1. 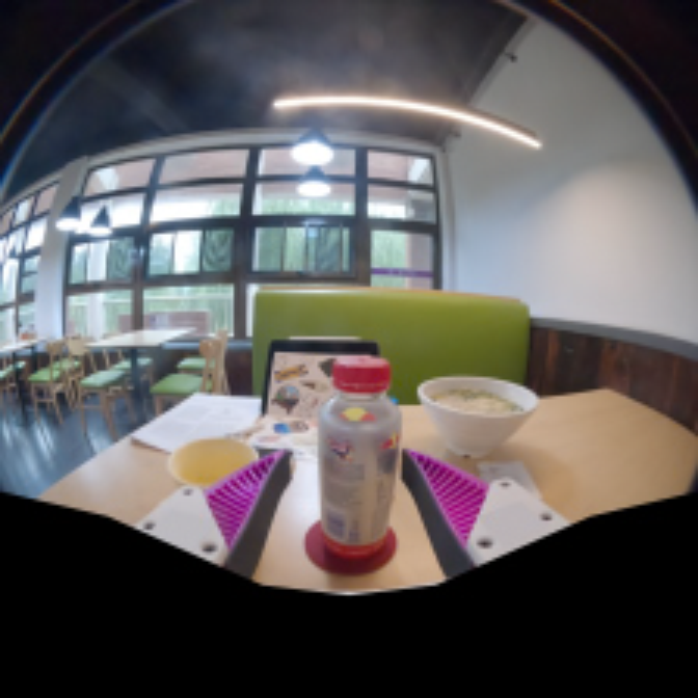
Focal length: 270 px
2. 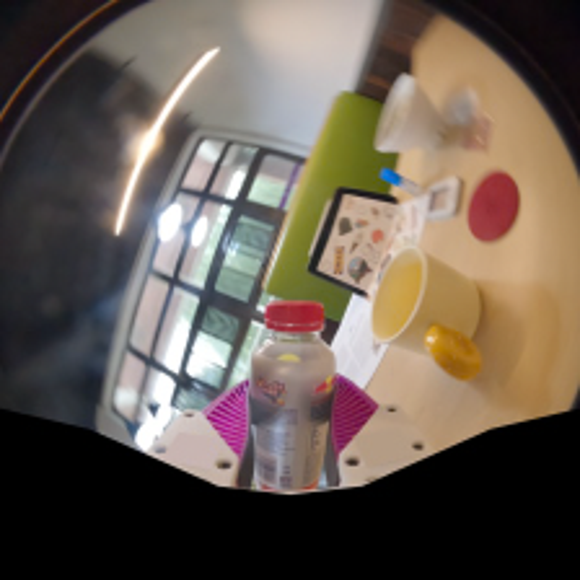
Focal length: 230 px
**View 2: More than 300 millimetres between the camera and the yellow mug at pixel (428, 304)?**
No

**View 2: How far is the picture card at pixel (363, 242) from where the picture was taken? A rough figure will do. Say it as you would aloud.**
Five hundred eight millimetres

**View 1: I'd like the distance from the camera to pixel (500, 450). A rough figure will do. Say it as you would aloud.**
Three hundred eighty-three millimetres

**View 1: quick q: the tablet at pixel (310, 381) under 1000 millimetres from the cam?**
Yes

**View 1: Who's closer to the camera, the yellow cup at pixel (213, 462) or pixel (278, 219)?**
The yellow cup at pixel (213, 462)

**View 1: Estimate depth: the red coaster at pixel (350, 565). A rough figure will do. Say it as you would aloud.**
One hundred eighty-four millimetres

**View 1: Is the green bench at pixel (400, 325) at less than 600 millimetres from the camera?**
No

